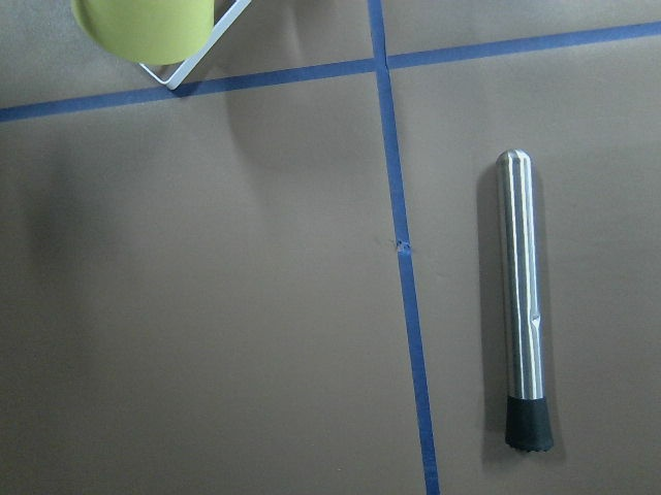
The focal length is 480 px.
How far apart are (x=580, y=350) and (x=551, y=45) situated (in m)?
0.223

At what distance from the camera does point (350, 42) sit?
0.350 meters

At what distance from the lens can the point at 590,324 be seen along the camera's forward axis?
0.351 meters

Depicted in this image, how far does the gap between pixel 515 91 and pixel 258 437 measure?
31.7cm

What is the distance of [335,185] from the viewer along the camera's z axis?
352 mm

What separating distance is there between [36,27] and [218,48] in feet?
0.449

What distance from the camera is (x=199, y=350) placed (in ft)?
1.170

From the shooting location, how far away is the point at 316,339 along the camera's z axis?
1.164 ft

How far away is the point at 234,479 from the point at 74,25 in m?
0.357

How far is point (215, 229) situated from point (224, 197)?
2.5cm

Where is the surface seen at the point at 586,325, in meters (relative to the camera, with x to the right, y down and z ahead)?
(0.186, 0.055, 0.351)

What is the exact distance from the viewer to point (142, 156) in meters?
0.355

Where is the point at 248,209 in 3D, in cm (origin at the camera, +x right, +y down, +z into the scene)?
(-6.1, -3.0, 35.4)

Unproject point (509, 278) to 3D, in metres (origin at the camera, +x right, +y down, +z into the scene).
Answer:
(0.127, 0.020, 0.341)

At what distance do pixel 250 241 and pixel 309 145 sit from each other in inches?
3.26

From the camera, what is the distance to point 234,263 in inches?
13.97

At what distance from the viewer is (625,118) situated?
0.347 m

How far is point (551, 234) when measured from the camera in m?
0.350
